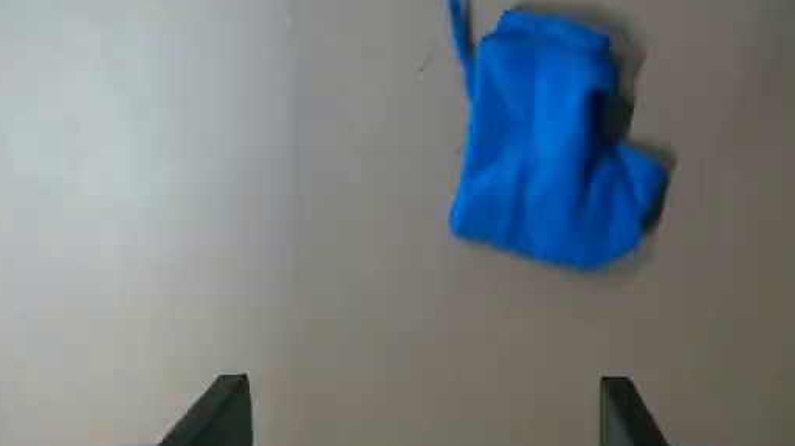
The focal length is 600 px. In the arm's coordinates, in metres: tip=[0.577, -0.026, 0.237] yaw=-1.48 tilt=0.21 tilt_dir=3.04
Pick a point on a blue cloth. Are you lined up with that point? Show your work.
Blue cloth: pixel (550, 192)
Where the gripper would land: (463, 148)
Error right in the image ≈ 0.052 m
Error up in the image ≈ -0.023 m
Image right, in the arm's axes = (cos(yaw), sin(yaw)) = (cos(-1.48), sin(-1.48)) = (0.091, -0.996)
Image up, in the arm's axes = (-sin(yaw), cos(yaw)) = (0.996, 0.091)
Move = error right · image right + error up · image up = 0.052 · (0.091, -0.996) + (-0.023) · (0.996, 0.091) = (-0.018, -0.054) m
Goal = tip + move = (0.577, -0.026) + (-0.018, -0.054) = (0.559, -0.080) m
Distance to move = √((-0.018)² + (-0.054)²) = 0.057 m
Lined up (within 0.02 m)? 0.057 ≥ 0.02, so no
